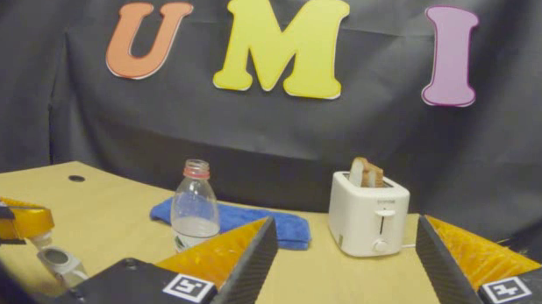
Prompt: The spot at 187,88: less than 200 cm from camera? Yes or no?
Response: yes

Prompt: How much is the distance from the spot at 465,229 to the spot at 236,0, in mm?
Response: Roughly 1019 mm.

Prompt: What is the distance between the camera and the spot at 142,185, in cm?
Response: Approximately 84.7 cm.

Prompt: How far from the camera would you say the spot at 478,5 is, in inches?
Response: The spot at 478,5 sits about 19.7 in away.

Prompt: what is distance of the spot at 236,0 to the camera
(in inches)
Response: 29.0 in or so.

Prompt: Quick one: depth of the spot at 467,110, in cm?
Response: Roughly 58.8 cm.

